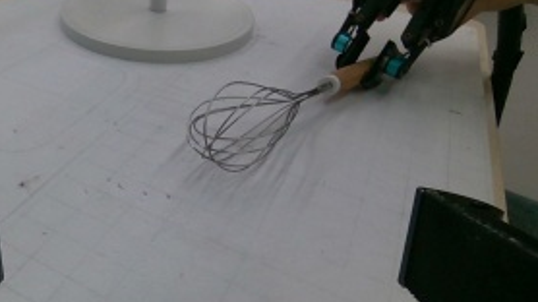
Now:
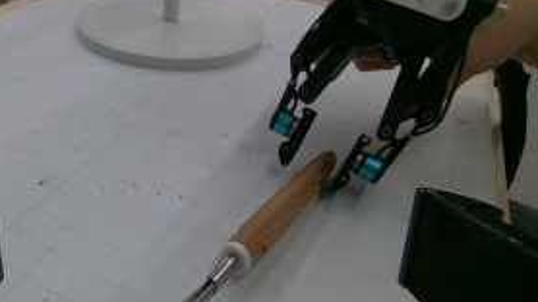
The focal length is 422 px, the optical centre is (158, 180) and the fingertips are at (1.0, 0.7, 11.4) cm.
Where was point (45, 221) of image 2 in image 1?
[26, 225]
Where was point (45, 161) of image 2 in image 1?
[26, 161]
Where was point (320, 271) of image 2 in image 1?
[315, 274]
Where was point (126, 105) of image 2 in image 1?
[112, 100]
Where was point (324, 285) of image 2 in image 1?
[320, 289]
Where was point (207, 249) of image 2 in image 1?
[196, 253]
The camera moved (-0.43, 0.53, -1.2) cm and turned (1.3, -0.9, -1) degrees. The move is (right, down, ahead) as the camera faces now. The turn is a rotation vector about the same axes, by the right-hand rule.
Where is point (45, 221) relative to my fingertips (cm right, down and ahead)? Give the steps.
Same point in image 1: (26, 225)
Lens distortion: small
Without the rotation = (26, 225) rotated by (-1.3, 0.9, 1) degrees = (32, 232)
Shift in x = 32 - 45 = -13 px
Pixels from centre = 32 - 158 = -126 px
Depth = (focal length · move right - pixels from centre · move ahead) / shift = (422 · (-0.43) - (-126) · (-1.2)) / (-13) = (-181.46 - 151.2) / (-13) = -332.66 / (-13) = 25.6 cm
Right of the camera = (x - centre x) · depth / focal length = (45 - 158) · 25.6 / 422 = -6.9 cm
Down from the camera = (y - centre y) · depth / focal length = (221 - 180) · 25.6 / 422 = 2.5 cm
Offset = (right, down, depth) - fingertips = (-6.9, 2.5, 25.6) - (1.0, 0.7, 11.4) = (-7.9, 1.8, 14.2) cm
Is that point where the fingertips would close? no
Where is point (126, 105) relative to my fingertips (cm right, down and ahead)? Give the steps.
Same point in image 1: (112, 100)
Lens distortion: small
Without the rotation = (112, 100) rotated by (-1.3, 0.9, 1) degrees = (120, 109)
Shift in x = 120 - 126 = -6 px, too small to triangulate
Depth ≈ 35.5 cm
Right of the camera = (x - centre x) · depth / focal length = (126 - 158) · 35.5 / 422 = -2.7 cm
Down from the camera = (y - centre y) · depth / focal length = (105 - 180) · 35.5 / 422 = -6.3 cm
Offset = (right, down, depth) - fingertips = (-2.7, -6.3, 35.5) - (1.0, 0.7, 11.4) = (-3.7, -7.0, 24.1) cm
Is that point where the fingertips would close? no
